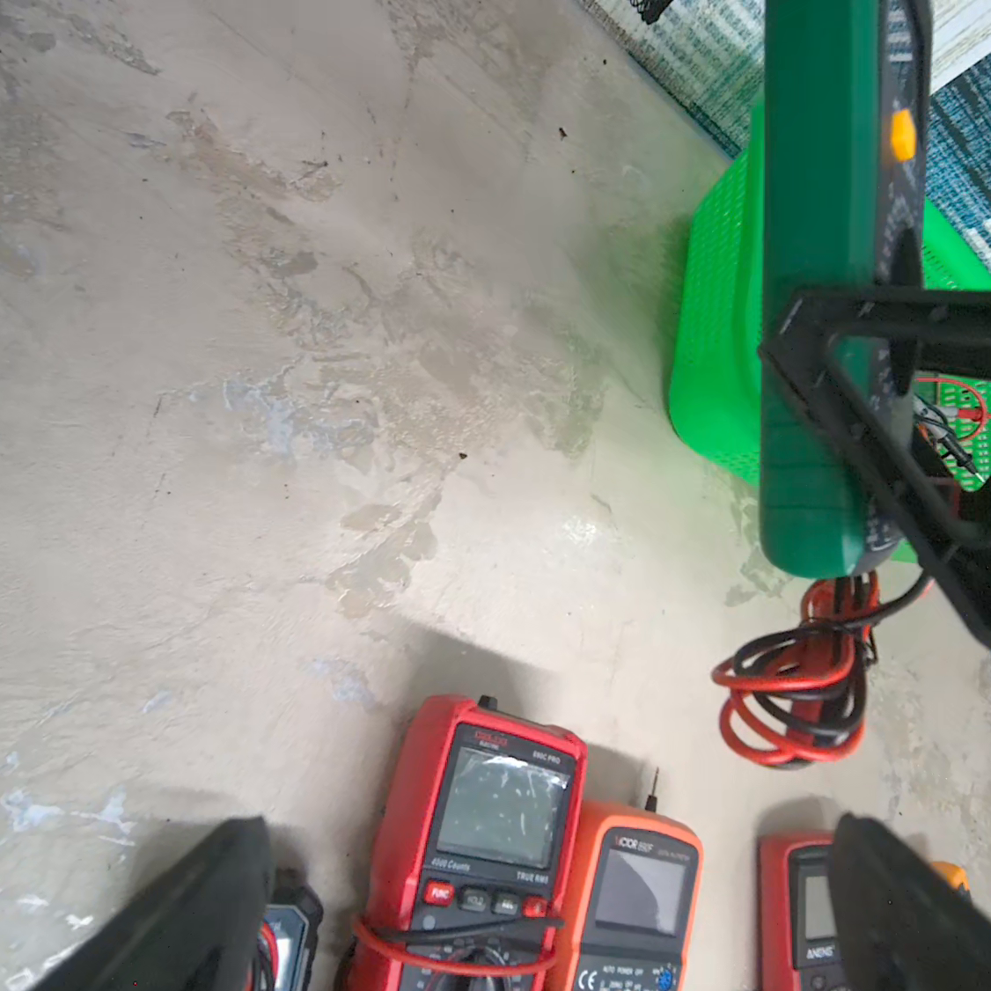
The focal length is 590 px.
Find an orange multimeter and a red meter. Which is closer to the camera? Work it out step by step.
Orange multimeter: pixel (630, 892), depth ≈ 28.5 cm
Red meter: pixel (443, 977), depth ≈ 22.3 cm
Compare the depths: 22.3 < 28.5
Closer to the camera: red meter
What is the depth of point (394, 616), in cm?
28.5
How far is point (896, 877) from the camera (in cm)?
8.1
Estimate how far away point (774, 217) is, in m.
0.156
